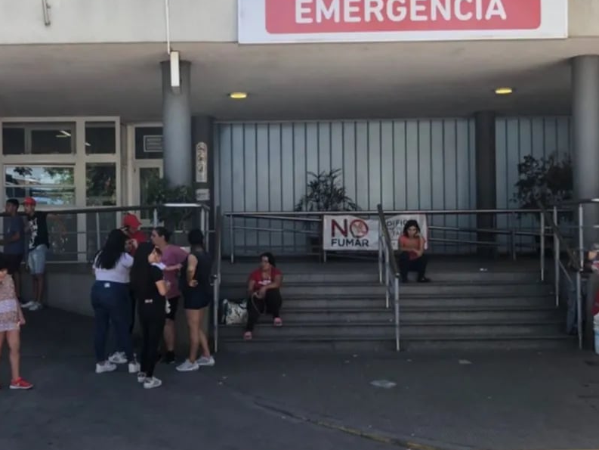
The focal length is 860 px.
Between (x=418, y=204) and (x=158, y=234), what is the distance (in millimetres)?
9874

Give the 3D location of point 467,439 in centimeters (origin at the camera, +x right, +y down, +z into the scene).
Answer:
(138, 177, 739)

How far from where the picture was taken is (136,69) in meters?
12.2

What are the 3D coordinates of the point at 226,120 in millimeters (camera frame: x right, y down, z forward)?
(-1548, -2205, 17993)

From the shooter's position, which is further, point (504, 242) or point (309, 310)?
point (504, 242)

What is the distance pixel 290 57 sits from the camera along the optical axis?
1161 centimetres

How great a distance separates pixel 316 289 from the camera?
39.5ft

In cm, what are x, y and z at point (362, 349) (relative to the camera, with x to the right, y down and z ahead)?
(79, 158, 1113)

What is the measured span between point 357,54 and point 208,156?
19.9ft

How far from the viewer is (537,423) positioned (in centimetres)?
787

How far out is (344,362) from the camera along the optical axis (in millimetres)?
10341

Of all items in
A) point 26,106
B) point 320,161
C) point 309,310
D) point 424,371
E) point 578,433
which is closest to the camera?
point 578,433

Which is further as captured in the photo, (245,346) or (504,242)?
(504,242)

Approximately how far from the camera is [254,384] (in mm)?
9160

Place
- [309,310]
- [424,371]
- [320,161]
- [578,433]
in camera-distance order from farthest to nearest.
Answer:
[320,161], [309,310], [424,371], [578,433]

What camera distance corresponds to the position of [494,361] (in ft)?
34.4

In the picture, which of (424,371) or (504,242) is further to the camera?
(504,242)

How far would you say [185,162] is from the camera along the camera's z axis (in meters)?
11.8

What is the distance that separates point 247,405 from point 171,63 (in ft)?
16.0

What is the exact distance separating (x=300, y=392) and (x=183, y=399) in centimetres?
121

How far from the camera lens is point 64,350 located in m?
10.5

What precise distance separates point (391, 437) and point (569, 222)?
27.1ft

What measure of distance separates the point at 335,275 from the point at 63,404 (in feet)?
16.6
